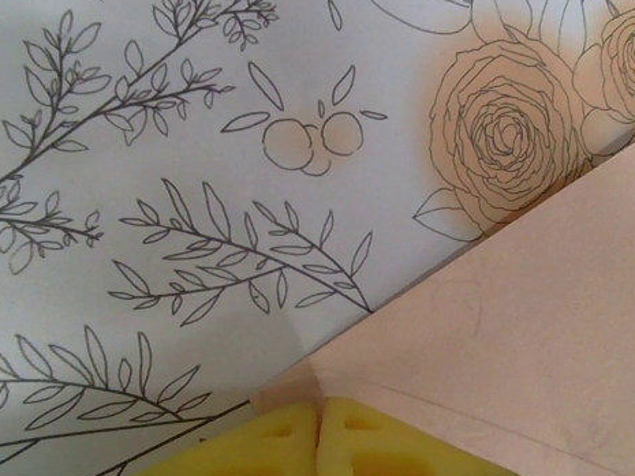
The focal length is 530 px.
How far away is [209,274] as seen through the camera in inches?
3.53

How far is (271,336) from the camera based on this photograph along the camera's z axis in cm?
9.3

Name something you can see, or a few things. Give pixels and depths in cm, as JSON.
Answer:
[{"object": "table cover", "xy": [71, 108], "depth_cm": 8.2}]

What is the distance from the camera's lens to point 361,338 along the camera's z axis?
0.325 feet

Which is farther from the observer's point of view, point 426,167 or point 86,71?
point 426,167

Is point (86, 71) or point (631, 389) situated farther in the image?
point (631, 389)

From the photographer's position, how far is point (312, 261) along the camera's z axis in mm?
96

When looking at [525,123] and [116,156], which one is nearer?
[116,156]

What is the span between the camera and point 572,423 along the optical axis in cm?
11.4

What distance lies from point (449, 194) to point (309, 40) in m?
0.040

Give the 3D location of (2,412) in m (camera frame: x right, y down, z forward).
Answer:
(-0.048, 0.027, 0.079)

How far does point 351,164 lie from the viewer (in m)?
0.098

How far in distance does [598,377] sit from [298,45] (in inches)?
3.69

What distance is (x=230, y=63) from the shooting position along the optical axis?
0.296 feet

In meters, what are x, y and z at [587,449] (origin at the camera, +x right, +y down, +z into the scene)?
(0.058, 0.046, 0.115)

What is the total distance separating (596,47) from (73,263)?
116 millimetres

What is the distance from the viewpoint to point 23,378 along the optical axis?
3.16 inches

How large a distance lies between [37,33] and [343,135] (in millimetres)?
53
